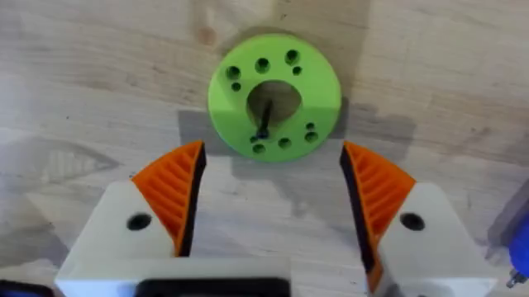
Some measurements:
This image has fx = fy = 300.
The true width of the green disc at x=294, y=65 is 8.7 centimeters.
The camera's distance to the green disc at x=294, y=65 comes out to 18.7 centimeters.
